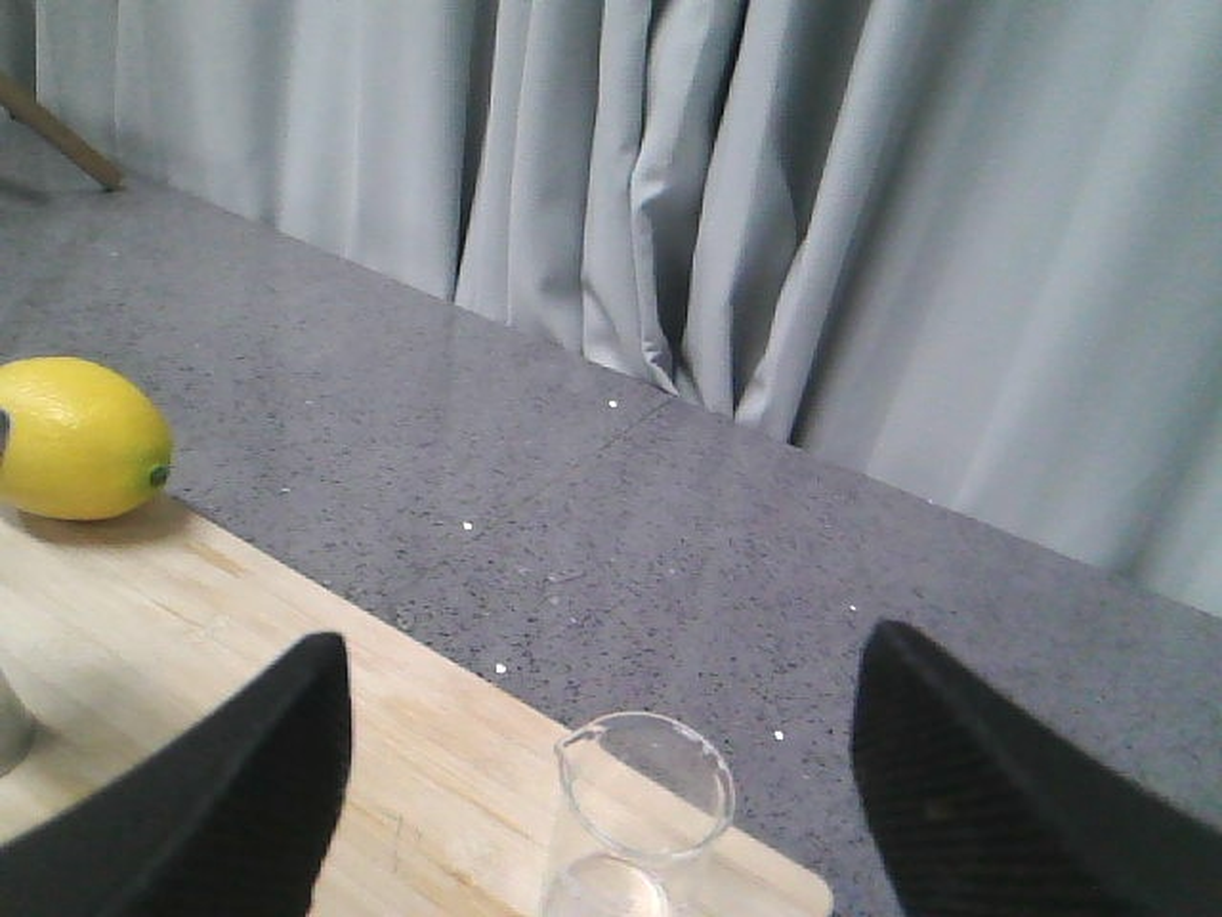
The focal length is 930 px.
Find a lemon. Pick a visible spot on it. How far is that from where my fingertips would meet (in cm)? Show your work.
Where the fingertips would meet: at (623, 692), depth ≈ 11.7 cm
Lemon: at (86, 444), depth ≈ 36.6 cm
Ahead = object depth − fingertip depth = 36.6 − 11.7 = 24.9 cm
Right of the fingertips ≈ -20.7 cm
Down from the fingertips ≈ -3.0 cm
Total distance = √(ahead² + right² + down²) = √(24.9² + (-20.7)² + (-3.0)²) = 32.5 cm
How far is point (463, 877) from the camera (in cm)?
28.8
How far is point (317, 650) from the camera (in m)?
0.104
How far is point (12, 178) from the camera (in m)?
0.778
